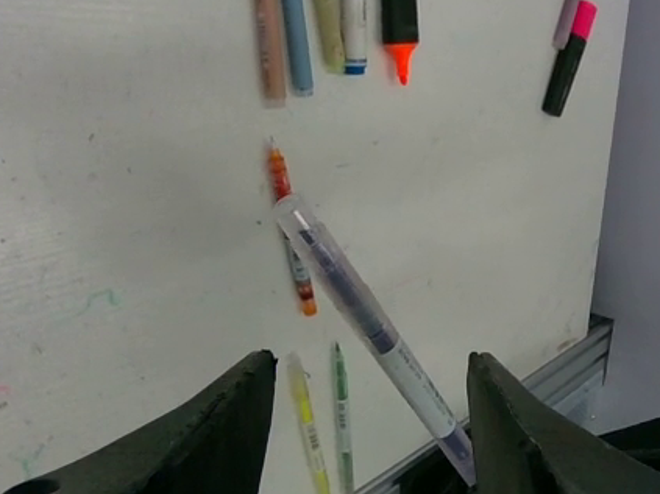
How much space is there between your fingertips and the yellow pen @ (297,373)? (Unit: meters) Around 0.29 m to the yellow pen @ (297,373).
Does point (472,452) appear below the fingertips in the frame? Yes.
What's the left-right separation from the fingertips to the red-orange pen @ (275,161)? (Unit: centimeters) Close to 7 cm to the left.
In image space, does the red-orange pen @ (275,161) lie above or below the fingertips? In the image, the red-orange pen @ (275,161) is above the fingertips.
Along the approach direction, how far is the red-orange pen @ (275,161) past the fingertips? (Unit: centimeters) About 20 cm.
